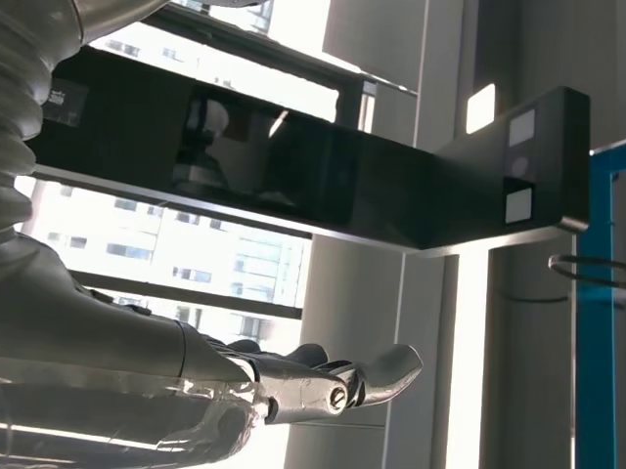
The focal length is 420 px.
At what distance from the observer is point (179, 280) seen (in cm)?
261.6

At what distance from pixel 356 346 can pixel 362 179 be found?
2582mm

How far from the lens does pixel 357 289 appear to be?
305.1cm

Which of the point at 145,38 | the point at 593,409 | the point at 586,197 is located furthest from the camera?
the point at 145,38

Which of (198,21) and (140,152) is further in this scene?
(198,21)

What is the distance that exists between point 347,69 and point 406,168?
280.1 cm

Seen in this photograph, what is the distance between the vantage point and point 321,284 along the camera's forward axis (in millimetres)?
2956

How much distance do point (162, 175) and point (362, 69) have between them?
3.062 meters

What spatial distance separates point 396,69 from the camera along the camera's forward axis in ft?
11.003

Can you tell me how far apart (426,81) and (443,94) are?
0.598 feet

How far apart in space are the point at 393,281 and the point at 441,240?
2667 millimetres

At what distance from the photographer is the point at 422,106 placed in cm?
340.6

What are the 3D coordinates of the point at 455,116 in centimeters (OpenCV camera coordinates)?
(118.7, -98.2, 351.4)

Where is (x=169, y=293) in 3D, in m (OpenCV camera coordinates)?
(-0.883, 0.366, 2.592)

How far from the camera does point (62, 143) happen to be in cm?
43.0

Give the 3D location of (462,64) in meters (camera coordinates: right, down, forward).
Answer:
(1.248, -1.420, 3.522)

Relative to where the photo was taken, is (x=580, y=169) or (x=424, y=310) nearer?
(x=580, y=169)

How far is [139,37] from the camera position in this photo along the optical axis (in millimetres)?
2644

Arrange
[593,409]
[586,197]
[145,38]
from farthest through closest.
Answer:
1. [145,38]
2. [593,409]
3. [586,197]

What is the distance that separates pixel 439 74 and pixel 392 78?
18.23 inches

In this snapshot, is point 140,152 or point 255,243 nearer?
point 140,152

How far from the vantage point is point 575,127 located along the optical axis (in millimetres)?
429

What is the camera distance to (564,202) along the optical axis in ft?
1.330
